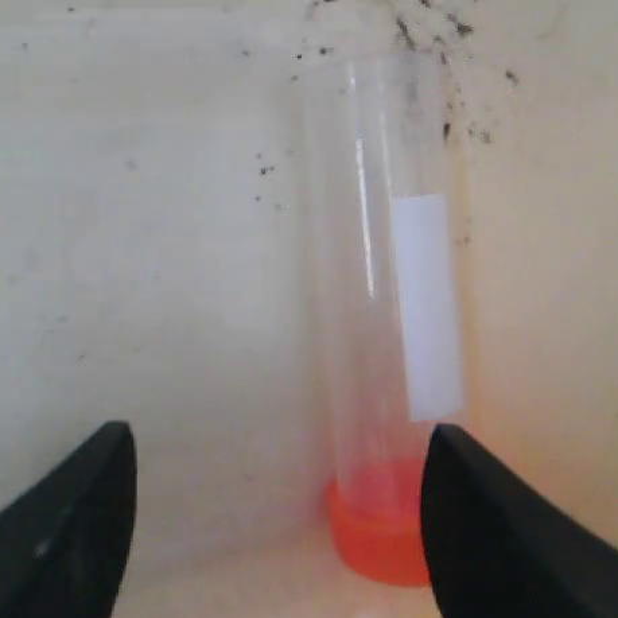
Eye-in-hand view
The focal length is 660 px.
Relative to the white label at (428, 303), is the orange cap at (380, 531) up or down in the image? Down
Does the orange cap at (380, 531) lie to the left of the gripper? No
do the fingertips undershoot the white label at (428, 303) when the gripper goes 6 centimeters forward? No
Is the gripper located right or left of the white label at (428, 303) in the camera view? Left
